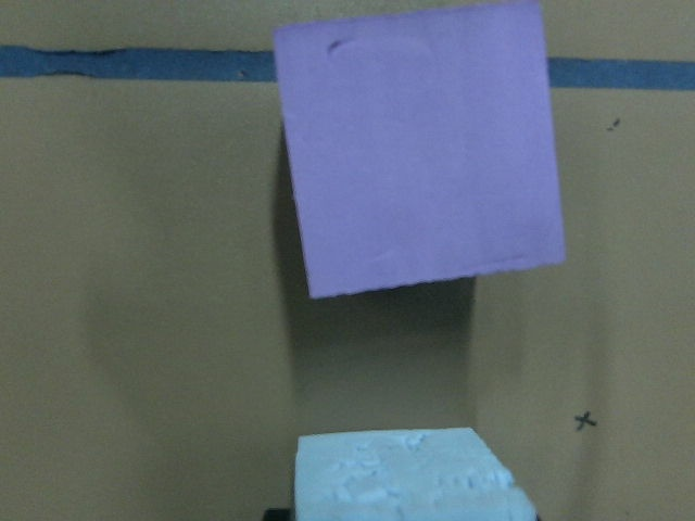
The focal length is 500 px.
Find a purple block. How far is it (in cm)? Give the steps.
Location: (419, 151)
Opposite edges: (289, 163), (552, 129)
Size in the image = sqrt((552 - 289)^2 + (163 - 129)^2) = 265 px
Actual size: about 6.0 cm
Distance from the camera = focal length * actual size / size in the image = 500 * 6.0 / 265 = 11.3 cm
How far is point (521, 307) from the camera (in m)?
0.179
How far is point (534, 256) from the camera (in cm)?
11.6
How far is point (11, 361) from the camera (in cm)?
16.6
